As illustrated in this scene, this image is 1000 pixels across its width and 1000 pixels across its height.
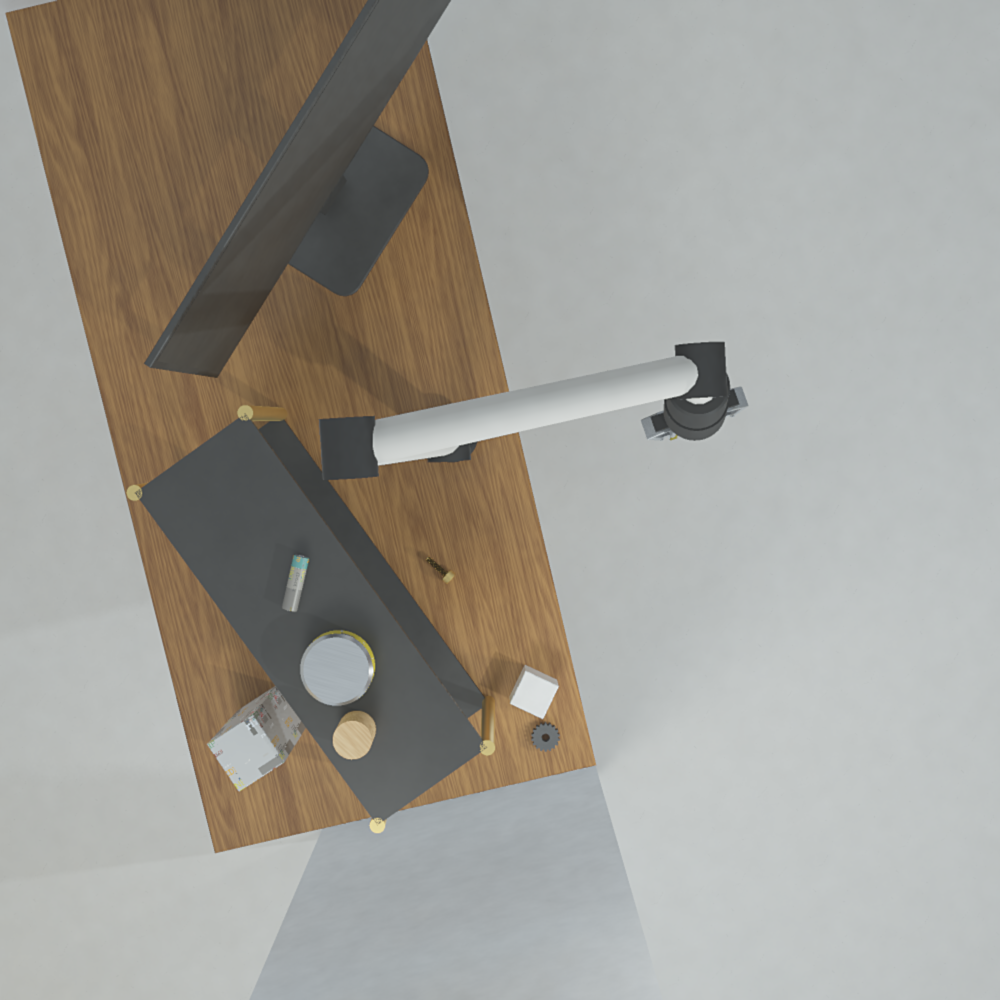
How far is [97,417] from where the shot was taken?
277.9cm

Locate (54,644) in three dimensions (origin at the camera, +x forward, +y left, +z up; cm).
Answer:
(280.4, 89.4, -29.0)

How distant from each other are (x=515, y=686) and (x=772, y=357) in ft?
3.715

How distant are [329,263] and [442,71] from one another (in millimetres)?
998

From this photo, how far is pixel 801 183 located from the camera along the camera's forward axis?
2.756m

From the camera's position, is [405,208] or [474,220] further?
[474,220]

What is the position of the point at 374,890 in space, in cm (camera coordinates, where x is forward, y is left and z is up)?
(235.6, 21.2, -65.8)

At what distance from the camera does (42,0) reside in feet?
6.156

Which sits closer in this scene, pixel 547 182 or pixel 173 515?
pixel 173 515

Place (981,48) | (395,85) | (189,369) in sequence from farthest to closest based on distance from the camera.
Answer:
(981,48), (395,85), (189,369)

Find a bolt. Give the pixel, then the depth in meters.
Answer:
(443, 572), 1.920 meters

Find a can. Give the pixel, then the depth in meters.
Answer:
[337,667], 1.631 meters

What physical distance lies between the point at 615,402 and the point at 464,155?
1.441m

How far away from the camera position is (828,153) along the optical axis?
9.032 feet

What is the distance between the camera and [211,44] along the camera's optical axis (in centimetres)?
189.1

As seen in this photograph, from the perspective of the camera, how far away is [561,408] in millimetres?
1417

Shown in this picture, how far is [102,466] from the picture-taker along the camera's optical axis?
278.4cm

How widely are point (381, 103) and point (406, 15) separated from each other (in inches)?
6.70

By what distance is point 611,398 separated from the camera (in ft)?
4.724
